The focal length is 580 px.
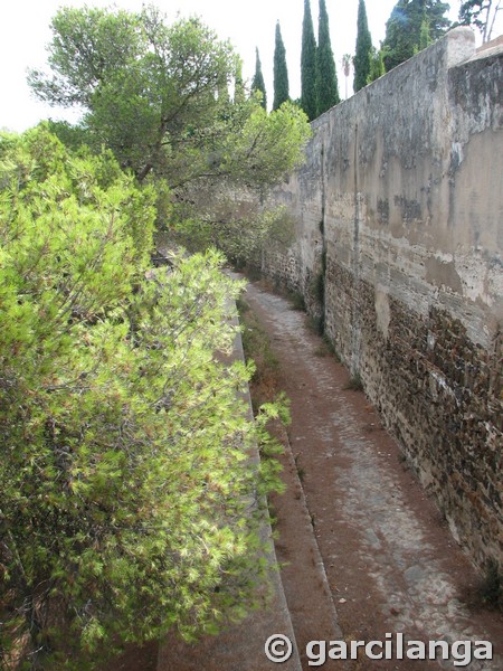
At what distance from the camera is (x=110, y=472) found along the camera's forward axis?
2.79m

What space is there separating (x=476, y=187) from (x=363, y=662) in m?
4.30

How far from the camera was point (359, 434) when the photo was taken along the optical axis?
29.9 ft

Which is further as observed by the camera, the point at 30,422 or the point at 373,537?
the point at 373,537

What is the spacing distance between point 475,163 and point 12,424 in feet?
15.2

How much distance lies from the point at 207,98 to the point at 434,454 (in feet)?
21.2

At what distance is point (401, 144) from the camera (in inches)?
298

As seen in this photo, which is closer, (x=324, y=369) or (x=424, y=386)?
(x=424, y=386)

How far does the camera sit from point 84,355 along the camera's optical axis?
9.80ft

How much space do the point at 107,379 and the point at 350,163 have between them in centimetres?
880

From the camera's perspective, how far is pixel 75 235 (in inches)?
112

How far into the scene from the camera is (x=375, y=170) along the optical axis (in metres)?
8.98

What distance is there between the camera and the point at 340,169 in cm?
1144

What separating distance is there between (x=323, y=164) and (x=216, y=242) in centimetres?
392

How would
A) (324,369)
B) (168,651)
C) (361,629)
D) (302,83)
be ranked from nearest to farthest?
(168,651) → (361,629) → (324,369) → (302,83)

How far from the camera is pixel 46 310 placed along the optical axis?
264 cm

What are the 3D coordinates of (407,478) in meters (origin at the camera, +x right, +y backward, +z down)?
(2.07, -7.71, 1.89)

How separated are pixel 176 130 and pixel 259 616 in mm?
7743

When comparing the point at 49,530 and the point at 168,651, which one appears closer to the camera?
the point at 49,530

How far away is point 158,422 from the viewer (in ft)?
9.96

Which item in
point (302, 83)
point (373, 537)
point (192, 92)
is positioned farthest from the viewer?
point (302, 83)

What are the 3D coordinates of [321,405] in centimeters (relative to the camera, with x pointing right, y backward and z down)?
(125, -1034, 125)

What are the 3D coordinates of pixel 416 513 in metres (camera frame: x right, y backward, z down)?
(1.97, -6.92, 2.13)
